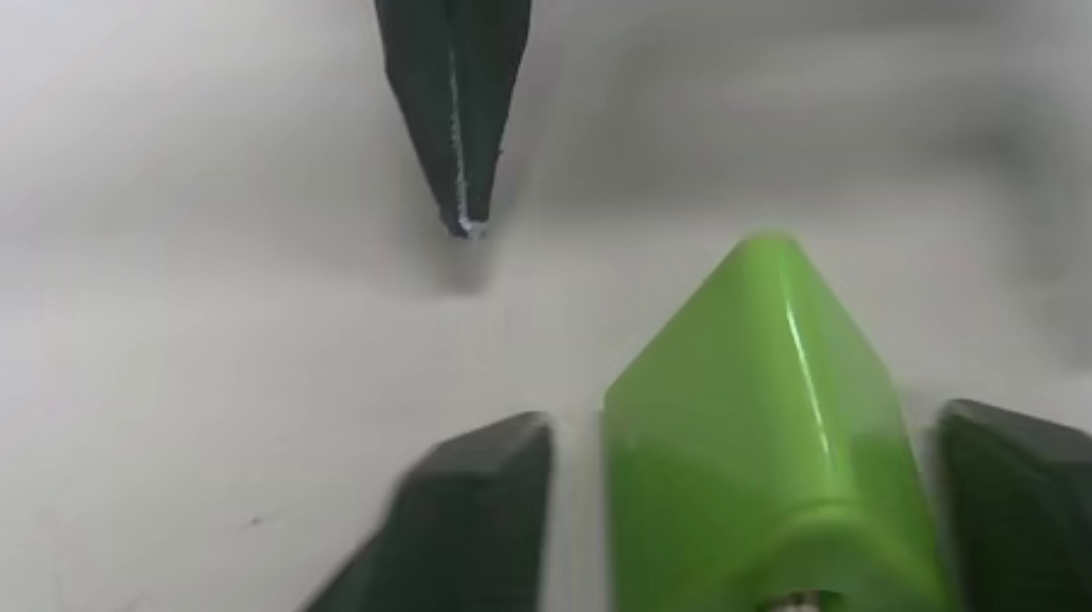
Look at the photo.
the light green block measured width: 3 centimetres.
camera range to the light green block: 8 centimetres.
